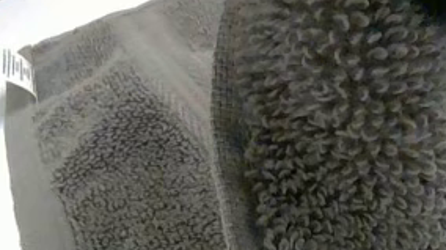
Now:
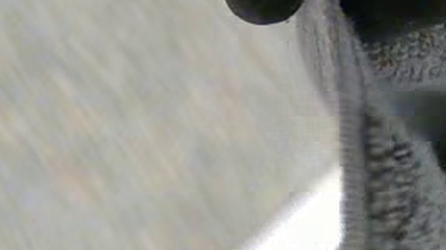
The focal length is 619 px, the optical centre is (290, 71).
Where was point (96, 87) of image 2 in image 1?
out of view
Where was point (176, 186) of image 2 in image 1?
out of view
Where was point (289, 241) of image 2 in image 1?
out of view
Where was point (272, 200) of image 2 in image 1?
out of view
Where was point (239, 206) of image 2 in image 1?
out of view
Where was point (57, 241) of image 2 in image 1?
out of view
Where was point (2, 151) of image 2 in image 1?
out of view
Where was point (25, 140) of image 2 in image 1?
out of view
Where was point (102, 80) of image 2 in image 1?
out of view
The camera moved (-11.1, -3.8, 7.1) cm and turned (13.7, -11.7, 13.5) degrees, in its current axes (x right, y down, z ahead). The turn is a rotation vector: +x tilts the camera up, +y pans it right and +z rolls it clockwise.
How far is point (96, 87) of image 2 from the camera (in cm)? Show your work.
In image 1: out of view, so can't triangulate
Depth ≈ 55.2 cm
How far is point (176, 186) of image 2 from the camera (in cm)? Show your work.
In image 1: out of view, so can't triangulate
Depth ≈ 57.2 cm
